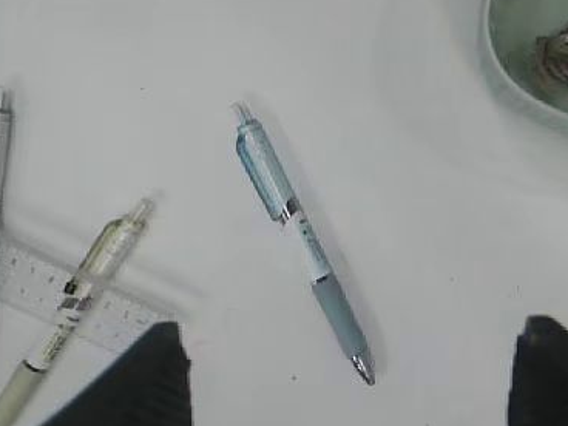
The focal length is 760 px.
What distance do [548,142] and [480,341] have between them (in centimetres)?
10.2

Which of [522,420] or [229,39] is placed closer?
[522,420]

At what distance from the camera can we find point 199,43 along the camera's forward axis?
0.381 meters

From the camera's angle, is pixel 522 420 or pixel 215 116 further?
pixel 215 116

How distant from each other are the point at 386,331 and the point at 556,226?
0.097m

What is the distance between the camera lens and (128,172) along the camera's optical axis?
15.14 inches

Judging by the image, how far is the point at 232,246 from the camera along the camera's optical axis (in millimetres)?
377

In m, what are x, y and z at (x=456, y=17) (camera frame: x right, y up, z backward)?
(0.084, 0.096, -0.364)

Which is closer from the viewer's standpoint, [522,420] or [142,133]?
[522,420]

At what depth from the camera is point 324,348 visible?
1.218 feet

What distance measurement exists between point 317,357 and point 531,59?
17.7 cm

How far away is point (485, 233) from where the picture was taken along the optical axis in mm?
361

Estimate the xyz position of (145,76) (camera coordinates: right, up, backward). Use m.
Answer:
(-0.069, 0.068, -0.384)

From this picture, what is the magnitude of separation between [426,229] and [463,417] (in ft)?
0.301

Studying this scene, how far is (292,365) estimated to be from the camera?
0.373 m

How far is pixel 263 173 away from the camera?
1.215 feet

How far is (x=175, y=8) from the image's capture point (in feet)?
1.255

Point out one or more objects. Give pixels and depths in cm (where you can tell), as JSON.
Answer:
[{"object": "blue pen", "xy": [304, 243], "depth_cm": 36.5}, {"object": "basket wall", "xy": [497, 42]}]
